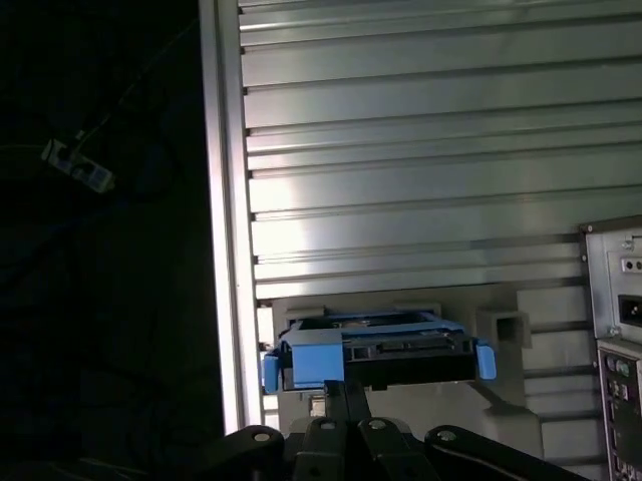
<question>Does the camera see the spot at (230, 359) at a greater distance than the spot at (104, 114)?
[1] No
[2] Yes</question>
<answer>1</answer>
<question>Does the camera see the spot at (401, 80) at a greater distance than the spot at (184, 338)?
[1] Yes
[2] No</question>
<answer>2</answer>
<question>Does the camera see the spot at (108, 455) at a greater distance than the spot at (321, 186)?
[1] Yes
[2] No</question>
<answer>1</answer>
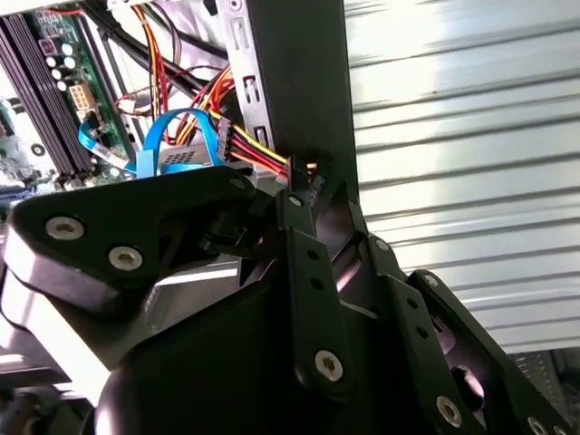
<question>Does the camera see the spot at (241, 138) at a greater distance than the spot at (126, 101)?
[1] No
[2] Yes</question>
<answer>1</answer>
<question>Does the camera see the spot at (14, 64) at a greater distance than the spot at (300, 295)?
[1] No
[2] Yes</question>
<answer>2</answer>
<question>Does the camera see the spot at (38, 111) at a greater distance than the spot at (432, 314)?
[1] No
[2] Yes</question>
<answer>2</answer>
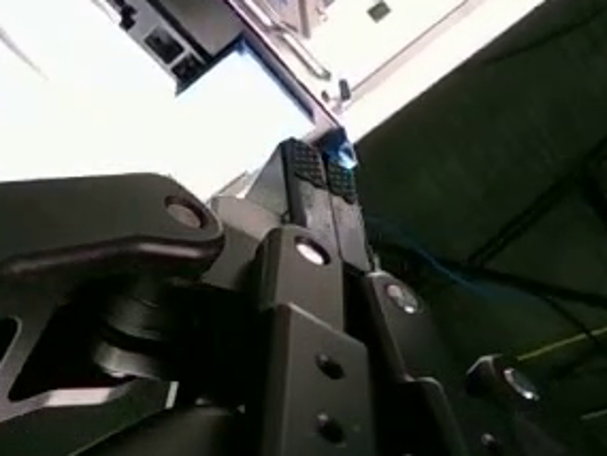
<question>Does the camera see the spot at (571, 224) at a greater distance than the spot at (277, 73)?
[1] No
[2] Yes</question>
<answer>2</answer>
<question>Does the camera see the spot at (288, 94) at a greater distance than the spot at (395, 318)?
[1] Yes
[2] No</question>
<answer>1</answer>
